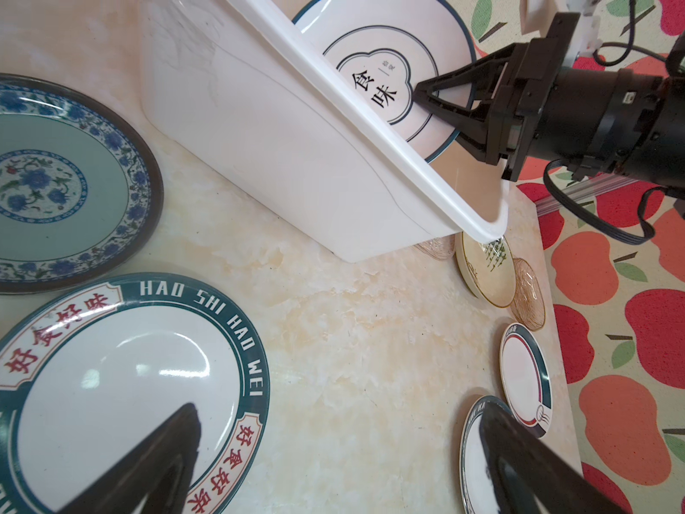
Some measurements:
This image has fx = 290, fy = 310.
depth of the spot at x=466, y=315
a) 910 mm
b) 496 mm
b) 496 mm

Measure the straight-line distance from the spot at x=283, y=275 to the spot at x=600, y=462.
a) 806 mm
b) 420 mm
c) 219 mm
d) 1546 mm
a) 806 mm

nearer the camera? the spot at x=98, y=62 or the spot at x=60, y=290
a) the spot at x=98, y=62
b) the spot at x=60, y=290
b) the spot at x=60, y=290

